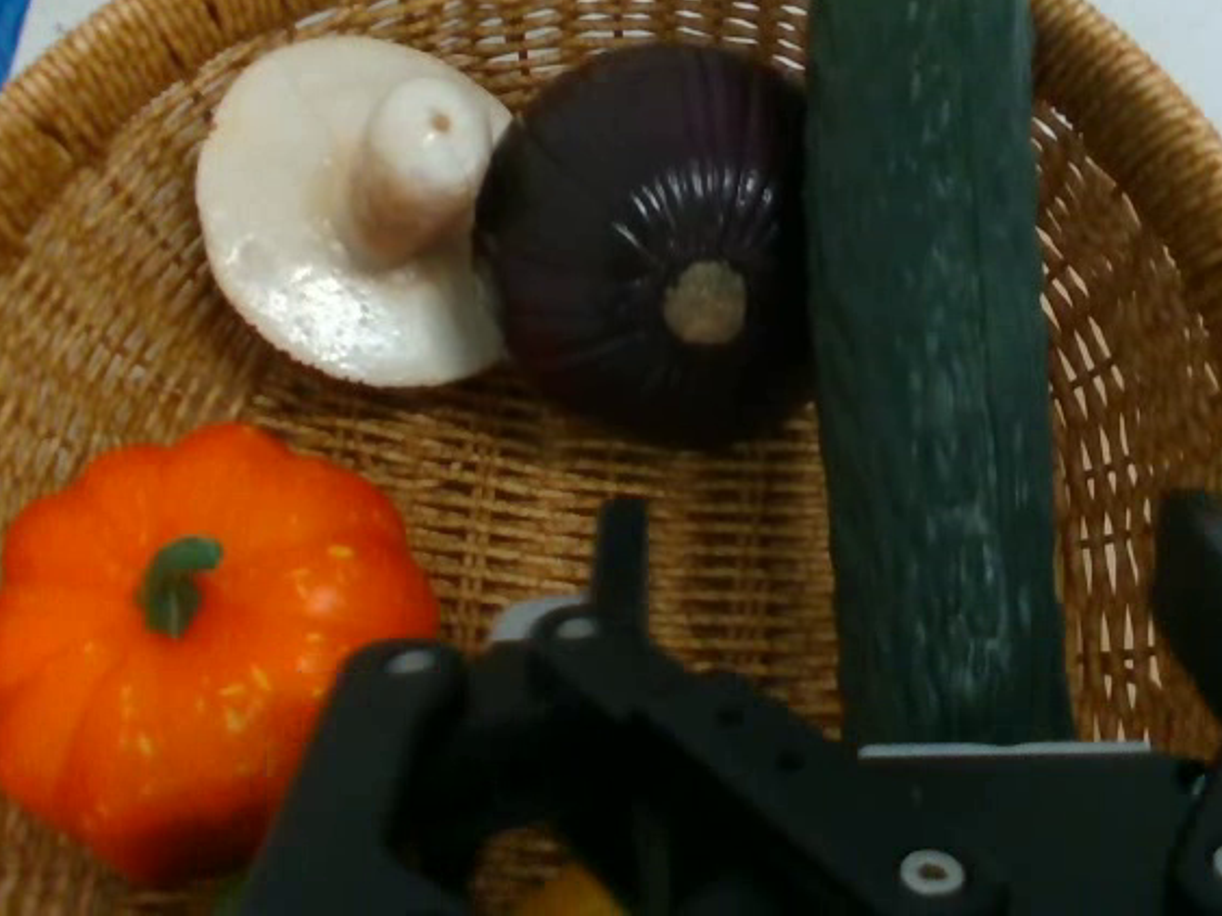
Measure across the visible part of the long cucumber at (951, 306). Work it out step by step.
True size ≈ 3.7 cm
Edge pixels: (813, 313), (1040, 302)
Size in the image = √((1040 - 813)² + (313 - 302)²) = 227 px
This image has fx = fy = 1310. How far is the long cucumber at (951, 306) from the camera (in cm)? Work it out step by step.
Distance = focal length × true size / size in the image = 1310 × 3.7 / 227 = 21.4 cm
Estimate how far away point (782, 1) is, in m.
0.297
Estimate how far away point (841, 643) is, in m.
0.209
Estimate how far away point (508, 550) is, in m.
0.292
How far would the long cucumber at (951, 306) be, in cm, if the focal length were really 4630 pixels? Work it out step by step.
Distance = focal length × true size / size in the image = 4630 × 3.7 / 227 = 75.5 cm
